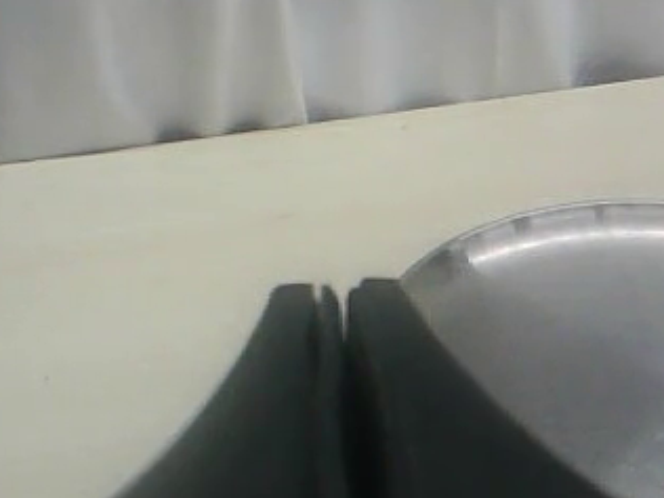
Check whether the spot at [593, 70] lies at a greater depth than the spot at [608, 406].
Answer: Yes.
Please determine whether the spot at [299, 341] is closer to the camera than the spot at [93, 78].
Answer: Yes.
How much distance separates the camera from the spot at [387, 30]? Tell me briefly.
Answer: 671 mm, roughly.
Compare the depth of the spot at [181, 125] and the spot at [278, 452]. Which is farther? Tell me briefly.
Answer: the spot at [181, 125]
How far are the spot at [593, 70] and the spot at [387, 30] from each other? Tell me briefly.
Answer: I get 154 mm.
